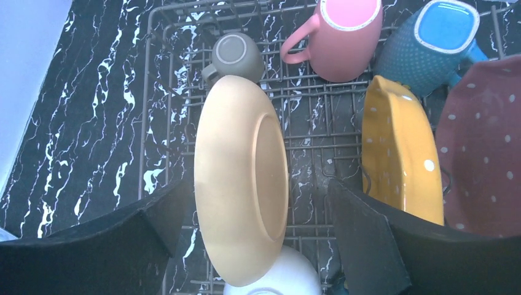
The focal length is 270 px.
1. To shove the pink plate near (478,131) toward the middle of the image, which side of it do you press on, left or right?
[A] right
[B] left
A
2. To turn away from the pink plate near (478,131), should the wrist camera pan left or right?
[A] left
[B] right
A
